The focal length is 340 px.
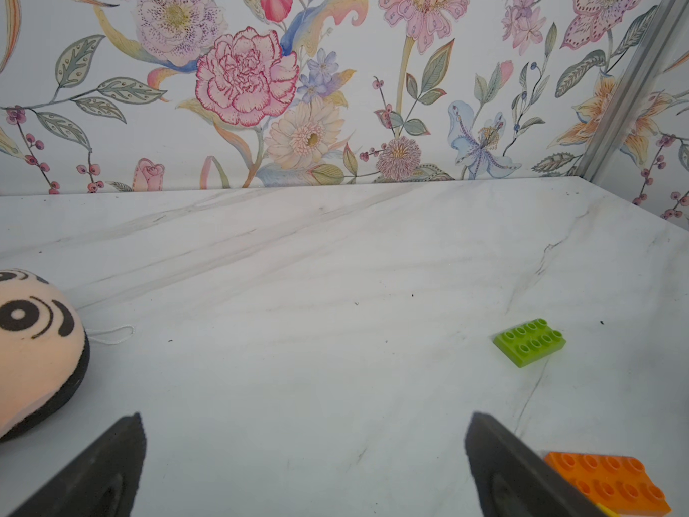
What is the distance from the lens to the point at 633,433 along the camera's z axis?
0.30 m

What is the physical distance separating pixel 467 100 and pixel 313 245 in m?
0.42

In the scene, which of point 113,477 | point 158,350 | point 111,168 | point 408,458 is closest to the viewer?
point 113,477

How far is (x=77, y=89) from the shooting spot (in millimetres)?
428

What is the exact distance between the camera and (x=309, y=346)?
1.028 ft

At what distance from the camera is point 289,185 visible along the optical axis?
0.61 m

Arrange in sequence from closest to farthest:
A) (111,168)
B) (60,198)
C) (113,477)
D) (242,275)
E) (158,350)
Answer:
(113,477) < (158,350) < (242,275) < (60,198) < (111,168)

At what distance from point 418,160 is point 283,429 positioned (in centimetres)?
55.1

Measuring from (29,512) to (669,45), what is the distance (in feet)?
3.26

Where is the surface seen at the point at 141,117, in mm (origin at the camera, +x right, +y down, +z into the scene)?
(-307, -200, 471)

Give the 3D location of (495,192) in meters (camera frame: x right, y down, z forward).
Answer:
(0.275, -0.116, 0.657)

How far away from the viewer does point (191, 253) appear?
15.41 inches

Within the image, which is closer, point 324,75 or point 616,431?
point 616,431

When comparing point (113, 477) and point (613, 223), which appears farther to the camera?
point (613, 223)

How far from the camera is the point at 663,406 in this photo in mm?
326

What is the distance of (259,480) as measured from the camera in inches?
8.76

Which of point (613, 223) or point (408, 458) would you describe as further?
point (613, 223)

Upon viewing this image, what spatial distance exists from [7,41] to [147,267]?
0.34 meters

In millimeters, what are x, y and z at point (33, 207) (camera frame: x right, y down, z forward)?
(-431, -66, 419)

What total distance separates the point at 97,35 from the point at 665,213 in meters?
1.01

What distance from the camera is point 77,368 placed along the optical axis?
0.21 m

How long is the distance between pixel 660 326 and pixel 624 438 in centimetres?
18.4

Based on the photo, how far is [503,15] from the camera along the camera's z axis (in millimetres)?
579
